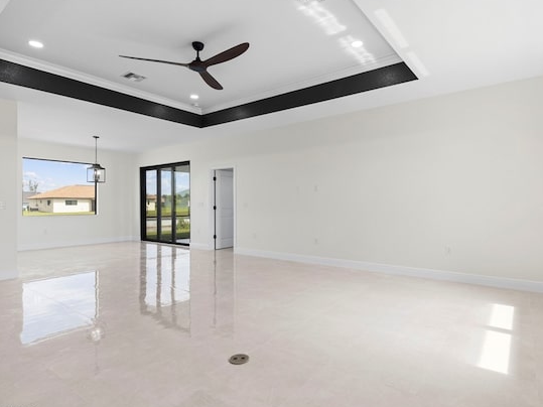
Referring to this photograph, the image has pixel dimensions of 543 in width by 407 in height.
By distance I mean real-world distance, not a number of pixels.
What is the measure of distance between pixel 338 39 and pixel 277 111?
80.9 inches

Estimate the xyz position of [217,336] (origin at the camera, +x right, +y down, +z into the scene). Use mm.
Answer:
(-472, 1173, 2846)

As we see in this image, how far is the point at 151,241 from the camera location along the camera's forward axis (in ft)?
33.1

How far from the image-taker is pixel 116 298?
4.05 metres

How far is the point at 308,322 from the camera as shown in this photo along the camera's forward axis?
3.16 m

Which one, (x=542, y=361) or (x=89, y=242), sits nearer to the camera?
(x=542, y=361)

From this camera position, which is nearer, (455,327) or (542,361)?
(542,361)

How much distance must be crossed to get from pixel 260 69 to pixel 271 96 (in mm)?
1041

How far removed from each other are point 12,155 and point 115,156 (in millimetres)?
4930

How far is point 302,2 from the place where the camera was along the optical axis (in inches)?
121

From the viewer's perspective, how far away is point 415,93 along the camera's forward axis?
4.71m

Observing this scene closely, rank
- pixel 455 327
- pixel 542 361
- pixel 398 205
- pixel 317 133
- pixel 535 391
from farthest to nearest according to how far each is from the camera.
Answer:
pixel 317 133 → pixel 398 205 → pixel 455 327 → pixel 542 361 → pixel 535 391

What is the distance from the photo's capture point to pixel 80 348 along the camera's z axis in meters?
2.68

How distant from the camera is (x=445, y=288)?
14.0ft

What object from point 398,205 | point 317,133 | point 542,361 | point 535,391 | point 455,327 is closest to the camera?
point 535,391

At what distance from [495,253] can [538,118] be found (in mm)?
1855

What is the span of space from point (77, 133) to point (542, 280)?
9116 millimetres

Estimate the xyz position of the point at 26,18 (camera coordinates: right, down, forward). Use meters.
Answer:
(-2.51, -1.90, 3.49)

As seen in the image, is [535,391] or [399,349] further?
[399,349]

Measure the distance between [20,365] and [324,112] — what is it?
202 inches

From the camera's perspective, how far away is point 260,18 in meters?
3.38

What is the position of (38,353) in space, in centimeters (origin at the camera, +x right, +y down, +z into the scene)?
(-181, 117, 261)

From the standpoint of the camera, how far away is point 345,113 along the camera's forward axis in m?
5.79
